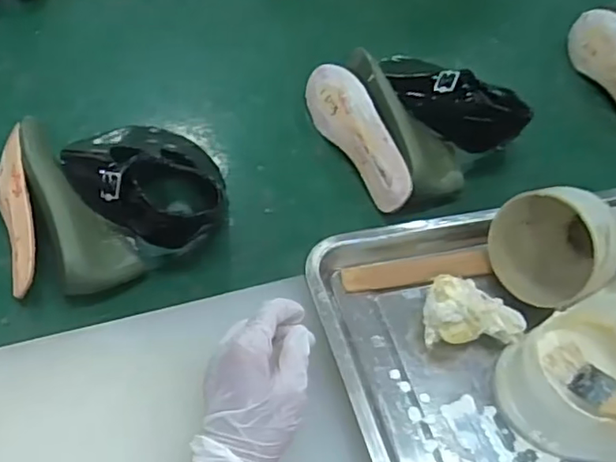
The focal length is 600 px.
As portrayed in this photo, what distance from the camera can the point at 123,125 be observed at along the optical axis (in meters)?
0.668

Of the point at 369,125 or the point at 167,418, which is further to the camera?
the point at 369,125

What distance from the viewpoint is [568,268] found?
544 millimetres

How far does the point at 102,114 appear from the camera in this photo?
671 mm

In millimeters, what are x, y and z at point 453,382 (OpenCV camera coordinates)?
(109, 118, 464)

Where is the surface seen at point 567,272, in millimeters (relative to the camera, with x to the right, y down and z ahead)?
(220, 38, 544)

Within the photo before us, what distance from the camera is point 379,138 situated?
63.0 centimetres

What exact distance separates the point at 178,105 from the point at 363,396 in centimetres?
42.3

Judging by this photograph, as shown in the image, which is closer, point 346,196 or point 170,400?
point 170,400

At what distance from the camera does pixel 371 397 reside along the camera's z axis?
1.454ft

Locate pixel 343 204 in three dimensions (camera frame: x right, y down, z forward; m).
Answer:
(0.034, -0.025, 0.635)

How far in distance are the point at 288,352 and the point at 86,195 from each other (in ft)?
0.842

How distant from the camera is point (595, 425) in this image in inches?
15.65

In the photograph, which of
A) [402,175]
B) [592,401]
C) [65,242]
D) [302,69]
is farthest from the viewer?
[302,69]

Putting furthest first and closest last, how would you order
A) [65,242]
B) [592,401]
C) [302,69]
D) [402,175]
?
1. [302,69]
2. [402,175]
3. [65,242]
4. [592,401]

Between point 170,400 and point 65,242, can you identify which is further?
point 65,242

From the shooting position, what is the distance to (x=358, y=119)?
0.647m

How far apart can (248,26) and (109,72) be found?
7.56 inches

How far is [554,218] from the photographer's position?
534 mm

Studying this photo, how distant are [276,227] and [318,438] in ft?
0.825

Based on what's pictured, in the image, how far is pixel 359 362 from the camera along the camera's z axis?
1.507 feet

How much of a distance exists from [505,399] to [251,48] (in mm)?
515

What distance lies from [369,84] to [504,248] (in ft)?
0.771
